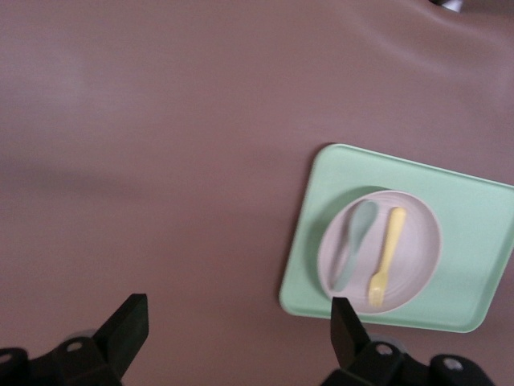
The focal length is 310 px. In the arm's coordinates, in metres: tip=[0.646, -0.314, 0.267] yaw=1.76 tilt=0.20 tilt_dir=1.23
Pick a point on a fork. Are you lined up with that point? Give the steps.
Fork: pixel (397, 216)
Going straight down, the gripper lands at: (217, 205)
Gap right in the picture ≈ 0.265 m
Gap up in the picture ≈ -0.028 m
Picture right, in the arm's axes = (cos(yaw), sin(yaw)) = (cos(1.76), sin(1.76)) = (-0.188, 0.982)
Picture up, in the arm's axes = (-sin(yaw), cos(yaw)) = (-0.982, -0.188)
Move = gap right × picture right + gap up × picture up = 0.265 × (-0.188, 0.982) + (-0.028) × (-0.982, -0.188) = (-0.022, 0.265) m
Goal = tip + move = (0.646, -0.314) + (-0.022, 0.265) = (0.624, -0.049) m
Length of the move = √((-0.022)² + 0.265²) = 0.266 m
Lined up (within 0.02 m)? 0.266 ≥ 0.02, so no
